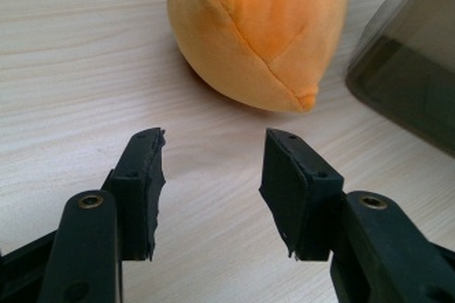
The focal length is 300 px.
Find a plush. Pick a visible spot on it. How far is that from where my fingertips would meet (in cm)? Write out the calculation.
Where the fingertips would meet: pixel (214, 158), depth ≈ 11.4 cm
Plush: pixel (256, 22), depth ≈ 15.4 cm
Ahead = object depth - fingertip depth = 15.4 - 11.4 = 4.0 cm
Right of the fingertips ≈ 2.6 cm
Down from the fingertips ≈ -6.8 cm
Distance = √(ahead² + right² + down²) = √(4.0² + 2.6² + (-6.8)²) = 8.3 cm
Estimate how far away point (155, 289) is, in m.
0.15
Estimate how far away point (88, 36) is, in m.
0.23
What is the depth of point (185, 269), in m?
0.16
